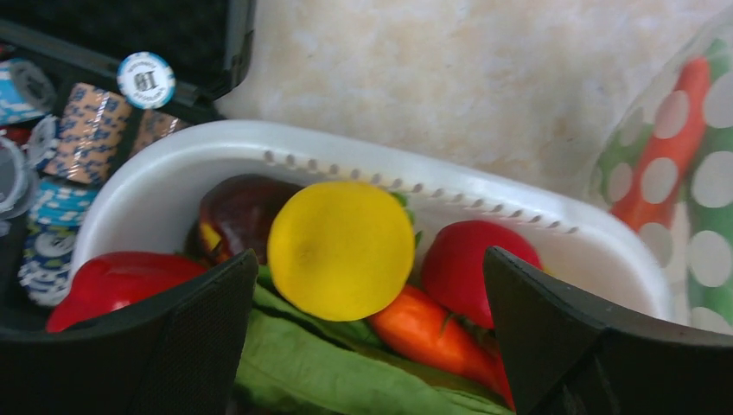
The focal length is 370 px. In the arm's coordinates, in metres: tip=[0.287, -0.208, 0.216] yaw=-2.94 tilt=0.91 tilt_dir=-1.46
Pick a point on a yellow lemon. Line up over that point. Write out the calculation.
Yellow lemon: at (342, 238)
Spot straight below the gripper: (365, 249)
Error right in the image ≈ -0.010 m
Error up in the image ≈ 0.006 m
Image right, in the arm's axes = (cos(yaw), sin(yaw)) = (cos(-2.94), sin(-2.94)) = (-0.980, -0.200)
Image up, in the arm's axes = (-sin(yaw), cos(yaw)) = (0.200, -0.980)
Move = error right * image right + error up * image up = -0.010 * (-0.980, -0.200) + 0.006 * (0.200, -0.980) = (0.011, -0.004) m
Target = tip + move = (0.287, -0.208) + (0.011, -0.004) = (0.298, -0.212) m
Length of the move = sqrt(0.011^2 + (-0.004)^2) = 0.012 m
Lined up already (within 0.02 m)? 0.012 < 0.02, so yes
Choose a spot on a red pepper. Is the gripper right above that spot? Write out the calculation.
Red pepper: at (123, 277)
Spot straight below the gripper: (365, 249)
Error right in the image ≈ -0.113 m
Error up in the image ≈ -0.012 m
Image right, in the arm's axes = (cos(yaw), sin(yaw)) = (cos(-2.94), sin(-2.94)) = (-0.980, -0.200)
Image up, in the arm's axes = (-sin(yaw), cos(yaw)) = (0.200, -0.980)
Move = error right * image right + error up * image up = -0.113 * (-0.980, -0.200) + (-0.012) * (0.200, -0.980) = (0.108, 0.034) m
Target = tip + move = (0.287, -0.208) + (0.108, 0.034) = (0.395, -0.174) m
Length of the move = sqrt(0.108^2 + 0.034^2) = 0.113 m
Lined up (within 0.02 m)? 0.113 >= 0.02, so no
